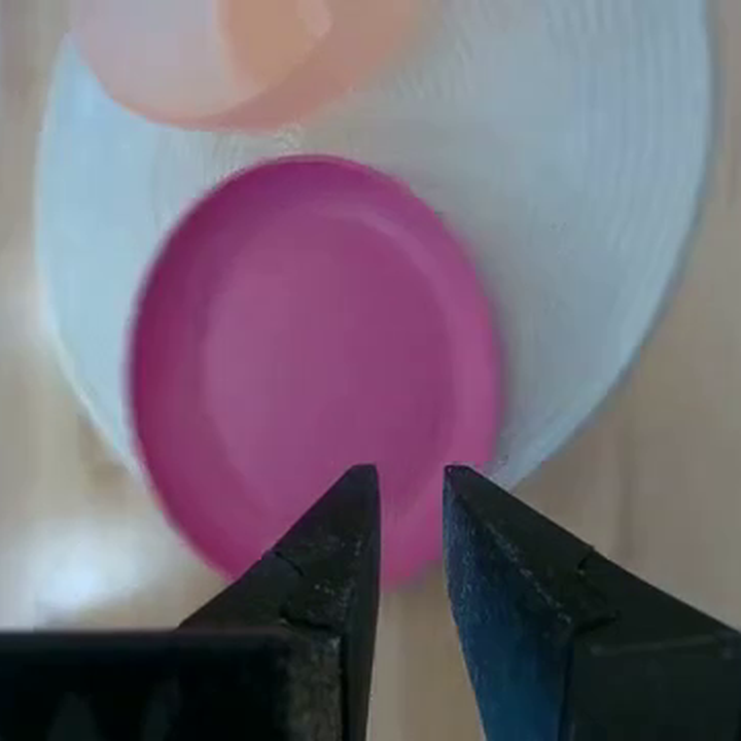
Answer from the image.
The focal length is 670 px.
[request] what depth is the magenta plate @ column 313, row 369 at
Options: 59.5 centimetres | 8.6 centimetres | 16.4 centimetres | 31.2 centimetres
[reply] 31.2 centimetres
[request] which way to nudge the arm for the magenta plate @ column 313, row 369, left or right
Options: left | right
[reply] left
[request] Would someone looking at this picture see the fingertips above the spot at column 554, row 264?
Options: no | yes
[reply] no
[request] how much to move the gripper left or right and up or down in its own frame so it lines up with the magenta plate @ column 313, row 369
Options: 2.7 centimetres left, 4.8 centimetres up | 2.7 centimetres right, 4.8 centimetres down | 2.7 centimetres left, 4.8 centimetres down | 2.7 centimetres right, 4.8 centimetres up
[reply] 2.7 centimetres left, 4.8 centimetres down
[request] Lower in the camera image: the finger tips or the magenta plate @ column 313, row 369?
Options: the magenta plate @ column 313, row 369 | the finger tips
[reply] the finger tips
